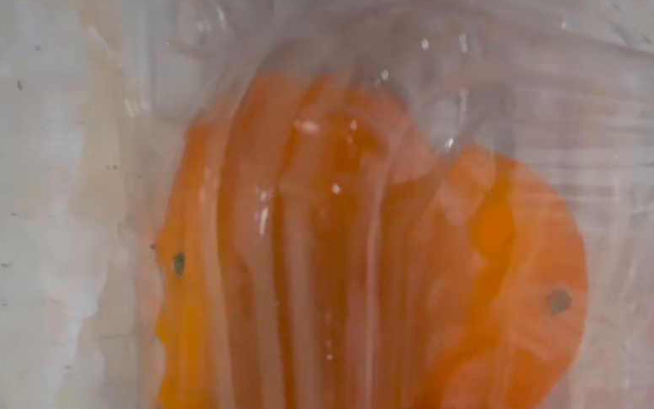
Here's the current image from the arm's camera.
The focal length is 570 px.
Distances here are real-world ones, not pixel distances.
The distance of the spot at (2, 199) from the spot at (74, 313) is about three centimetres.
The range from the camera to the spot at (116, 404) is fourteen centimetres.
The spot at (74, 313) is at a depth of thirteen centimetres.
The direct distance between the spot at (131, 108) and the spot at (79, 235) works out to three centimetres.
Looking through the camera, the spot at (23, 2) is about thirteen centimetres away.
